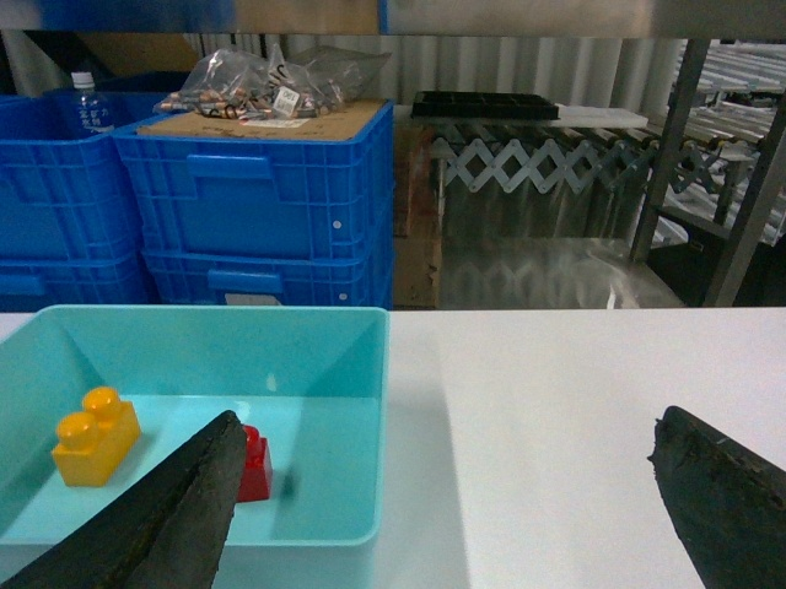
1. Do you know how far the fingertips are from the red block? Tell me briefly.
30.0 centimetres, roughly.
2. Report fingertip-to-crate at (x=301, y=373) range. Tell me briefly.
Distance is 38.2 centimetres.
